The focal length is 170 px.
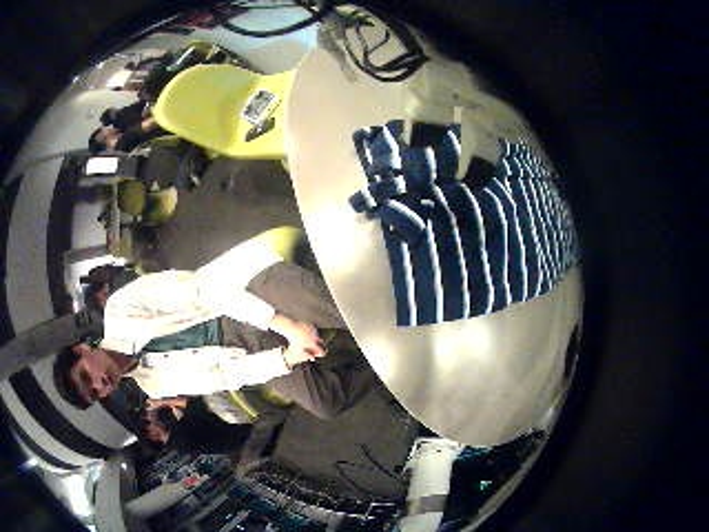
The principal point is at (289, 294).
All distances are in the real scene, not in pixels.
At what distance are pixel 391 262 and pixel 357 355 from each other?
100.3 centimetres

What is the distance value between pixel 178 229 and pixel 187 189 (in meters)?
0.596

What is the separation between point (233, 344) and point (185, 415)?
856 mm

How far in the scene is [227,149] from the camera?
517mm

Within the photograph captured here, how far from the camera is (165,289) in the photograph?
0.438 m

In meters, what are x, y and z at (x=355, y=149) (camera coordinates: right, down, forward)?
(0.071, -0.156, 0.133)

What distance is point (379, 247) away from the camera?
0.151 meters

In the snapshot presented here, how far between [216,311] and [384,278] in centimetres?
48.6

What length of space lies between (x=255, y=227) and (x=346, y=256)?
1.169 m

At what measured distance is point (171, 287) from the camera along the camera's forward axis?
17.63 inches

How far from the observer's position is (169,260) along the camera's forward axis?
7.163 ft

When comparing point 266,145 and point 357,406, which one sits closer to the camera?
point 266,145

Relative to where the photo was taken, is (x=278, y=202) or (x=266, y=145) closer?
(x=266, y=145)

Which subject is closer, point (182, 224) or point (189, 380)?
point (189, 380)

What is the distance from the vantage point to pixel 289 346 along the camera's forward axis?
1.718 feet

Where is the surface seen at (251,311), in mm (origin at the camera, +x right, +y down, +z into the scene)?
(-112, 49, 486)

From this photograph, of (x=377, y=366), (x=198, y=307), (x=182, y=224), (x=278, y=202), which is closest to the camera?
(x=377, y=366)

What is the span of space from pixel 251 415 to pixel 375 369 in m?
1.186

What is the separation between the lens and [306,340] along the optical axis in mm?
497

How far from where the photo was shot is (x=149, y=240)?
7.332 feet

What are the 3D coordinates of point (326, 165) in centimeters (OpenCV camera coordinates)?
(4.3, -14.7, 15.5)

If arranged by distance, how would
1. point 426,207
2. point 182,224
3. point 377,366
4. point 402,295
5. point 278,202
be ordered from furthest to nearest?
point 182,224, point 278,202, point 377,366, point 402,295, point 426,207

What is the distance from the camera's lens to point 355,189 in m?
0.148
